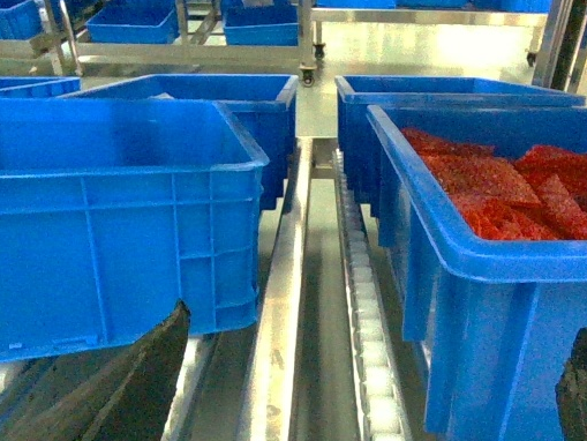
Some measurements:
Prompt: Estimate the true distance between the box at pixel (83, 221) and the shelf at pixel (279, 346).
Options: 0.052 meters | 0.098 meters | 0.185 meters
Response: 0.185 meters

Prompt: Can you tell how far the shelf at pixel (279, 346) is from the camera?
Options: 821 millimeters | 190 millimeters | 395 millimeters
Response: 395 millimeters

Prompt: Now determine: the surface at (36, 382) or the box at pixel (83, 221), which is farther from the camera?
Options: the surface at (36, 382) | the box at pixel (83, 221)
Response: the surface at (36, 382)

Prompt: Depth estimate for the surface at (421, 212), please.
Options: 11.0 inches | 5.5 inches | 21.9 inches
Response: 11.0 inches

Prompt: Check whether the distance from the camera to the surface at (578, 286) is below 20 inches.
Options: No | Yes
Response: Yes

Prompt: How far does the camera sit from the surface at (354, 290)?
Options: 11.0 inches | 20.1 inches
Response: 20.1 inches

